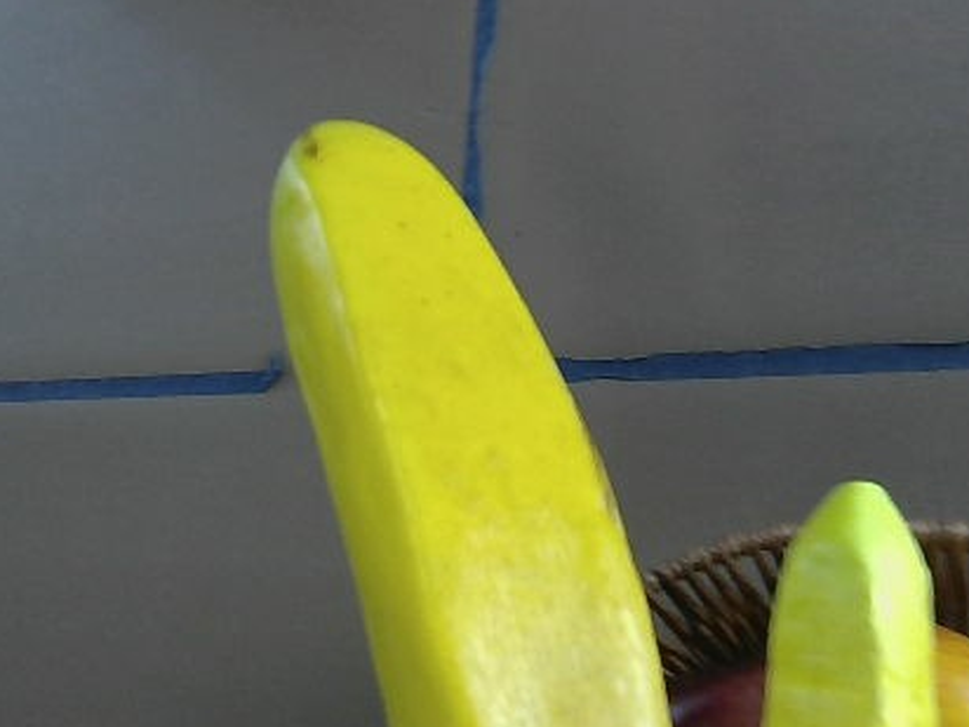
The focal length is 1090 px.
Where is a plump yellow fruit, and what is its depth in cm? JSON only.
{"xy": [511, 631], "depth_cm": 11.9}
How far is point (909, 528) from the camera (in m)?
0.307
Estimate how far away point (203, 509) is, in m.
0.471
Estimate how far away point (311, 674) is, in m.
0.431
